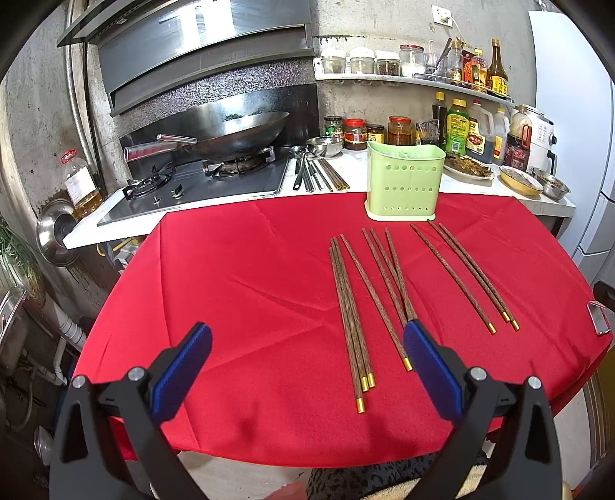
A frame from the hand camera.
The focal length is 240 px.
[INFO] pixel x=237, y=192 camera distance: 0.570 meters.
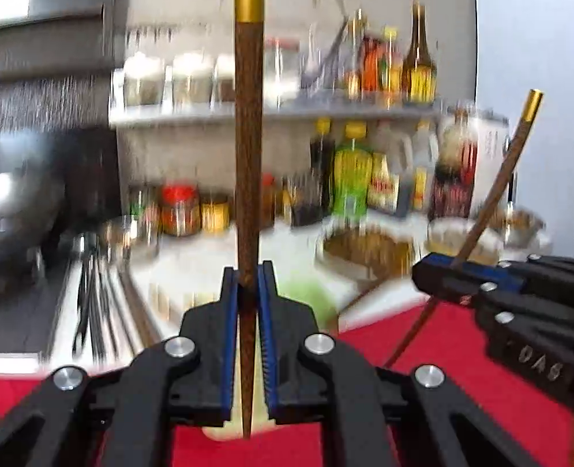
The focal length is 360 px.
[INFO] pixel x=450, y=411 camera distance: 0.066 meters.
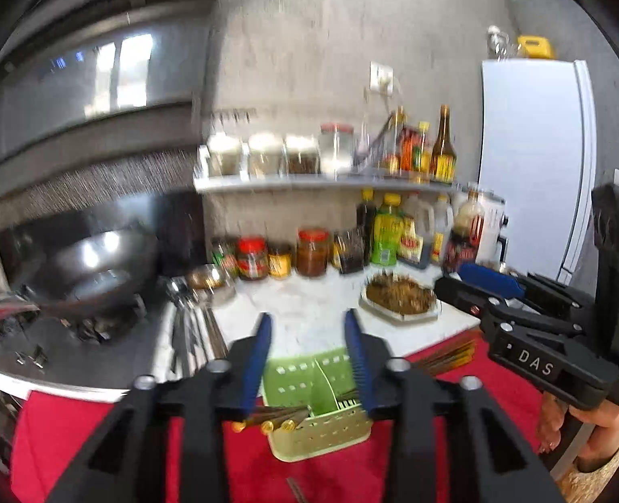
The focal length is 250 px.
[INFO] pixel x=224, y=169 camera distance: 0.515 meters.
